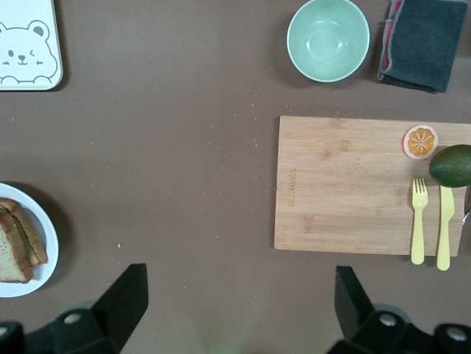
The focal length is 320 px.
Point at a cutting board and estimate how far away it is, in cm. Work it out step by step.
Pixel: (344, 176)
Endpoints: (373, 253), (379, 120)
Size in the image = √((379 - 373)² + (253 - 120)²) = 133 px
Physical size ≈ 23.7 cm
Distance from the camera = focal length × physical size / size in the image = 320 × 23.7 / 133 = 57.0 cm
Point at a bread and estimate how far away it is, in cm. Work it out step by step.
Pixel: (35, 252)
Endpoints: (5, 198), (41, 263)
Size in the image = √((41 - 5)² + (263 - 198)²) = 74 px
Physical size ≈ 13.2 cm
Distance from the camera = focal length × physical size / size in the image = 320 × 13.2 / 74 = 57.1 cm
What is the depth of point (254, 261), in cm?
59.4
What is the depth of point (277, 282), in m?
0.601
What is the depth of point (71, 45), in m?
0.525
